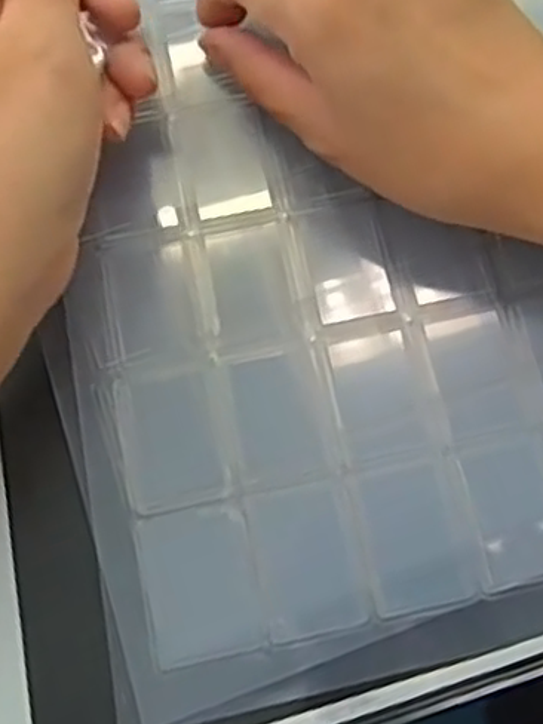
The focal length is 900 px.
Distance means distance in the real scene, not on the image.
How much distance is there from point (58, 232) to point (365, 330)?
9.6 cm

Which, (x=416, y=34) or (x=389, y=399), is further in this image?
(x=389, y=399)

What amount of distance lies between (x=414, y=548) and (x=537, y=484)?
41 millimetres

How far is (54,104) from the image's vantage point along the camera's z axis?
0.749 ft

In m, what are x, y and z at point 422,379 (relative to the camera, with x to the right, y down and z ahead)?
(0.046, 0.005, 0.273)

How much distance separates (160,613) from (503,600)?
96 mm

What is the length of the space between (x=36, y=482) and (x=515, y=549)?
14.2 centimetres

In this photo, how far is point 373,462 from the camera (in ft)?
0.879

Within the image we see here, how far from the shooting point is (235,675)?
0.258 metres

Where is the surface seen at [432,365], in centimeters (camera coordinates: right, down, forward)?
(4.9, 0.1, 27.3)

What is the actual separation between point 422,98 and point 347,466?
0.108m

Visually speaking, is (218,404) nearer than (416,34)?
No

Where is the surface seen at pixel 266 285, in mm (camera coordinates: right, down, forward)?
(-1, -25, 285)

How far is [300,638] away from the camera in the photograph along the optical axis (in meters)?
0.259

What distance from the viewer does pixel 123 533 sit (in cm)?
26.9

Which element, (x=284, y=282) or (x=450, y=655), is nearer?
(x=450, y=655)

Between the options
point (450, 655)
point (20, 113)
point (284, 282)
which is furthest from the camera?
point (284, 282)

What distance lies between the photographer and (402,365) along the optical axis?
27.4 centimetres

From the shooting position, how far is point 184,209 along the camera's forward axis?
29.1 centimetres

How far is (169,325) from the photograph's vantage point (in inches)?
11.11

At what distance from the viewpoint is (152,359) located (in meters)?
0.279

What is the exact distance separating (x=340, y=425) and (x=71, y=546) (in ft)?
0.278

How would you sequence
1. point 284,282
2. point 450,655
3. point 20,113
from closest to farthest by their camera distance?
point 20,113 < point 450,655 < point 284,282
